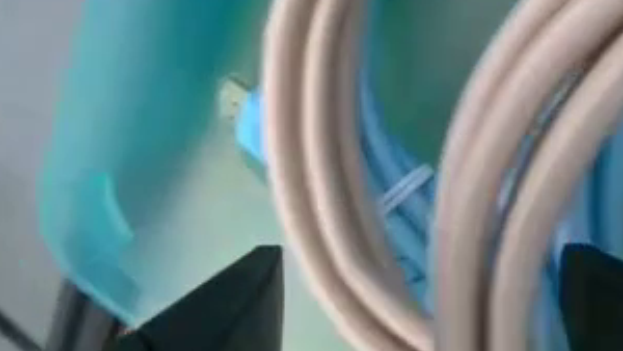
(1) When you look at this photo, can you tell me which of the two, point (549, 19) or point (248, 146), is positioned farther away from the camera that took it?
Solution: point (248, 146)
(2) Let me know the depth of point (408, 345). Give it in millimetres. Leave out the unit.
Solution: 134
(3) How much larger is the depth of point (169, 55) than that of point (246, 329)? Give it in millimetres. Leave out the unit.
Solution: 95
(4) Please estimate how far point (169, 55) lies from point (246, 329). Give it in millimetres. Leave out the unit.
Solution: 111
(5) Range to point (383, 75)? Give it in millimetres. Leave out the unit.
Solution: 171
